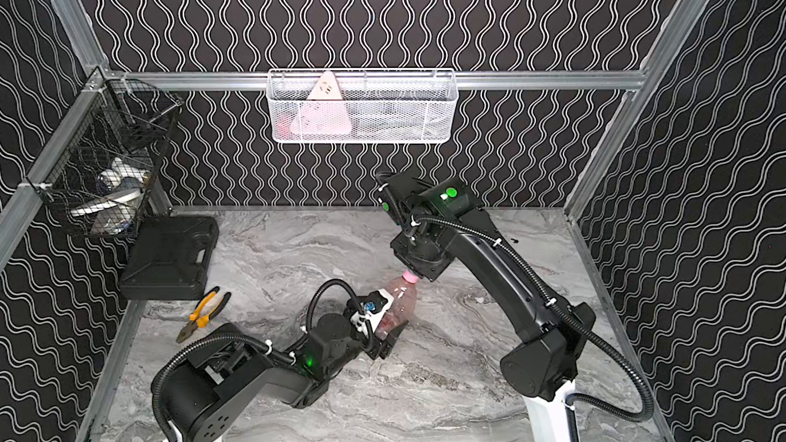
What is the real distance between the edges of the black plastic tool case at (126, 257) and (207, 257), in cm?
19.1
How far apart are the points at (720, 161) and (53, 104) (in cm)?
122.3
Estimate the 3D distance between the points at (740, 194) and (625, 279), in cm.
35.3
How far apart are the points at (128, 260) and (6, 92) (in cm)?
44.9
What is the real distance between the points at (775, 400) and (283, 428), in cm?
81.3
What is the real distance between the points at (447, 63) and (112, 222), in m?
0.766
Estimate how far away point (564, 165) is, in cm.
115.2
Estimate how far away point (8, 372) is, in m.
0.699
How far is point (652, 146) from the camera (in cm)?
94.7
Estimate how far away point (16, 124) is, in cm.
71.5
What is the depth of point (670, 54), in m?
0.887
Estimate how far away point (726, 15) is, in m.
0.765
